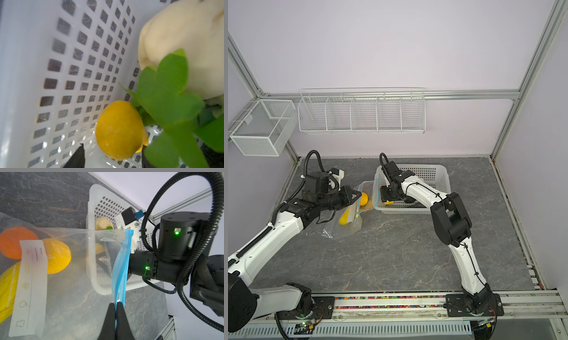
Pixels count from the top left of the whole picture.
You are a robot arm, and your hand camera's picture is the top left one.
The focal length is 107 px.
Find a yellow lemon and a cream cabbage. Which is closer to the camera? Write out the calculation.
Yellow lemon: pixel (119, 129), depth: about 8.8 cm
Cream cabbage: pixel (197, 41), depth: about 5.5 cm
Compare the depths: 5.5 < 8.8
Answer: cream cabbage
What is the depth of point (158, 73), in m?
0.056
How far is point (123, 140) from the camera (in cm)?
8.8
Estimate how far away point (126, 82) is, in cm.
14.1
